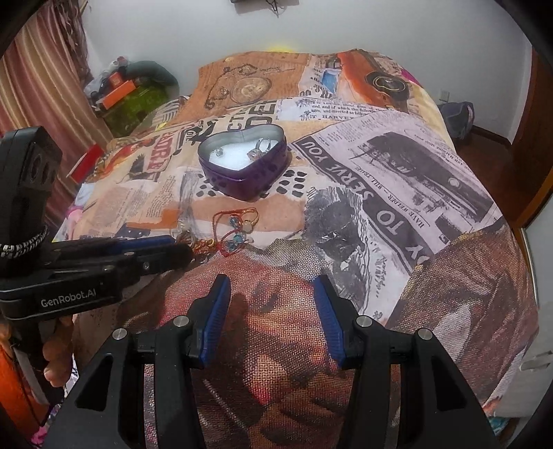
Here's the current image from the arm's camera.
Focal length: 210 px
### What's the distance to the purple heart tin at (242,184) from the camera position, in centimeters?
Close to 19.0 centimeters.

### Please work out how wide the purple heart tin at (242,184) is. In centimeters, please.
Something like 9.0 centimeters.

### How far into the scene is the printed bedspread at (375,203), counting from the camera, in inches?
I'd estimate 6.5 inches.

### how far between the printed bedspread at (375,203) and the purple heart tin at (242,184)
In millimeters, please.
It's about 119 millimeters.

